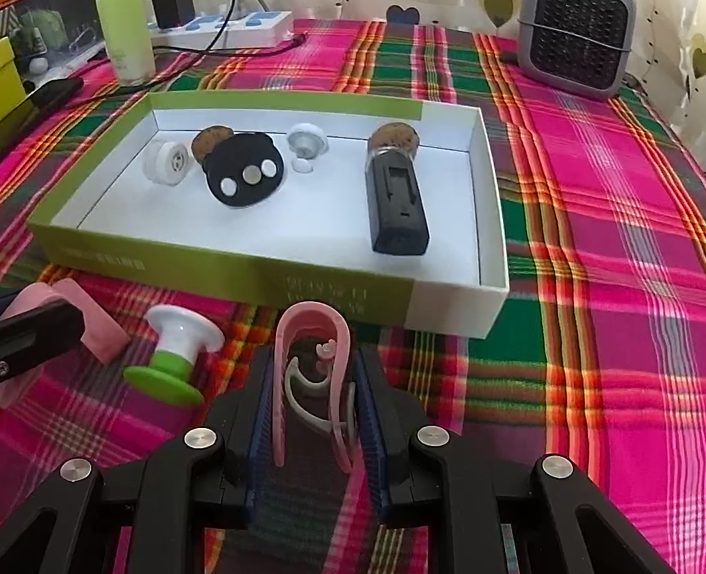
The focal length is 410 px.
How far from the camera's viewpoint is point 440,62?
371 mm

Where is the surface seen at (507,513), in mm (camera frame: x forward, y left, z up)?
(69, -32, -45)

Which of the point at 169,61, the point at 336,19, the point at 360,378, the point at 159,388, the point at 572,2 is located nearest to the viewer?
the point at 360,378

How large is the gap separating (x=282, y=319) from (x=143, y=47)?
38.2 cm

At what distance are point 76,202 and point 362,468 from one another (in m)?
0.218

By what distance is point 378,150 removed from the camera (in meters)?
0.224

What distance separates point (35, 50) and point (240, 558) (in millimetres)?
707

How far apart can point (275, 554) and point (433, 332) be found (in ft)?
0.362

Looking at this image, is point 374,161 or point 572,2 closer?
point 374,161

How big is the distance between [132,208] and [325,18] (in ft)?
1.421

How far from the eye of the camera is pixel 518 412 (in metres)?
0.155

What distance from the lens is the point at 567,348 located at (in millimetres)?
172

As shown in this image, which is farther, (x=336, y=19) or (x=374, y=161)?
(x=336, y=19)

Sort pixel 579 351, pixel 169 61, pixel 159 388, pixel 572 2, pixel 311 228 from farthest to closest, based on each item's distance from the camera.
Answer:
pixel 169 61 > pixel 572 2 > pixel 311 228 > pixel 579 351 > pixel 159 388

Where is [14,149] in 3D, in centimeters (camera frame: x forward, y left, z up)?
(28.7, 33.1, 13.0)

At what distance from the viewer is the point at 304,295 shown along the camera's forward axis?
0.558 ft

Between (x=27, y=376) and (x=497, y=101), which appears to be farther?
(x=497, y=101)

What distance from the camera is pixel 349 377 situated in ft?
0.380

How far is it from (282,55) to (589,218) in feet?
1.099

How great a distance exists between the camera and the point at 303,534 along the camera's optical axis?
12.7 cm

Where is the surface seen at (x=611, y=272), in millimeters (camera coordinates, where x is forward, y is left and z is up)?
(200, -147, 5)

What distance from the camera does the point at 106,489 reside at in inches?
2.49

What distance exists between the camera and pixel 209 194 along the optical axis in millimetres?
234
